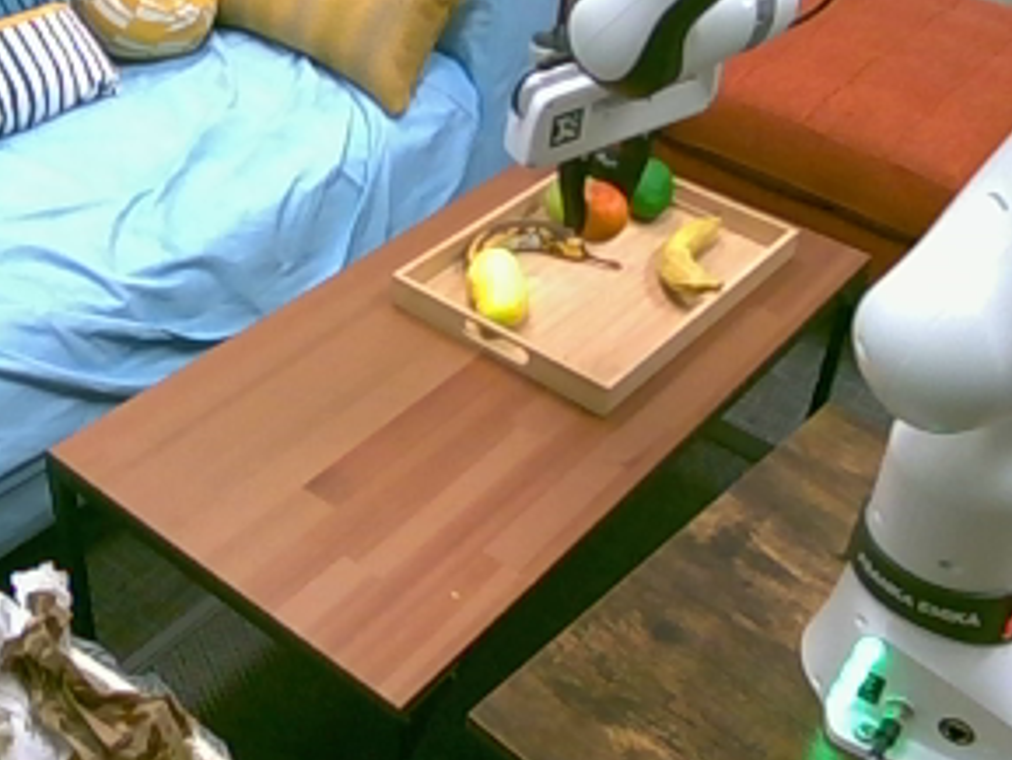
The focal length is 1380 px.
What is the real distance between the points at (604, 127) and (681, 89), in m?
0.081
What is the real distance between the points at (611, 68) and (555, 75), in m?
0.153
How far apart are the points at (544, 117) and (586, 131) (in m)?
0.055
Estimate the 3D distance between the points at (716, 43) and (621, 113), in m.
0.190
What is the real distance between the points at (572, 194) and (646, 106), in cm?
9.6
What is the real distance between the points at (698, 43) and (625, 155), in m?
0.259
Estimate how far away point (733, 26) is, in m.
0.955
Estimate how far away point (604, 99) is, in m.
1.123
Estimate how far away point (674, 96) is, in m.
1.162
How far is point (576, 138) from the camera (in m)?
1.129
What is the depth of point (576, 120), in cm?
111.7
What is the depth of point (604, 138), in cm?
114.7
